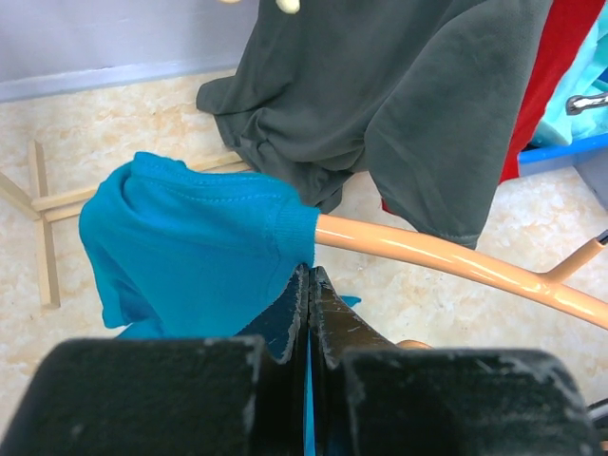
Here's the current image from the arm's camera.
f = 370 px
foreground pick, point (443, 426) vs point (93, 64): point (443, 426)
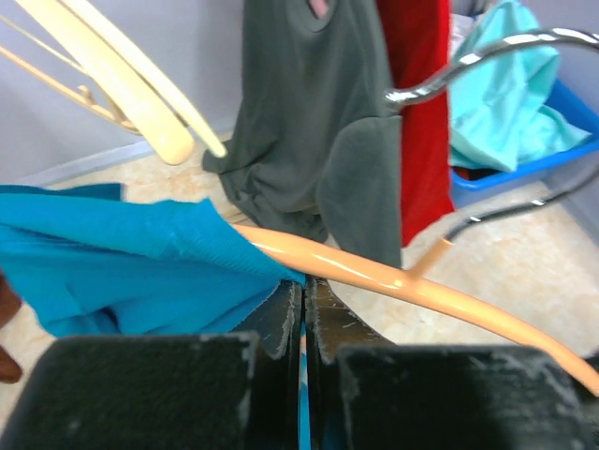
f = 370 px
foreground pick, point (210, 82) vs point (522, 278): point (522, 278)
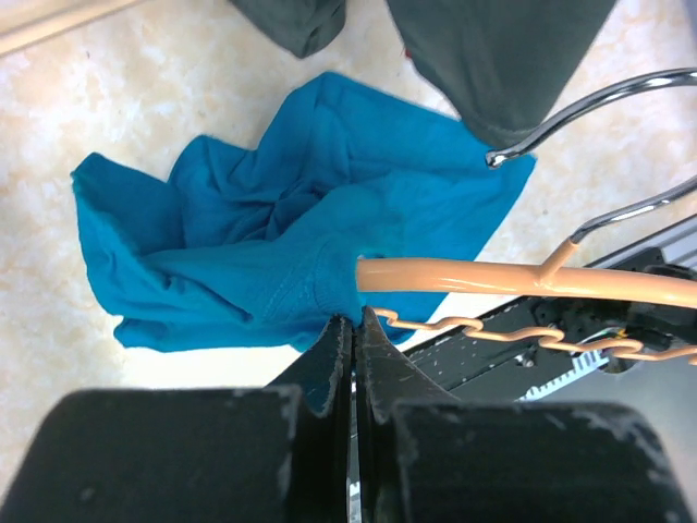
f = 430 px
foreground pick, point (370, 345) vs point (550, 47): point (370, 345)
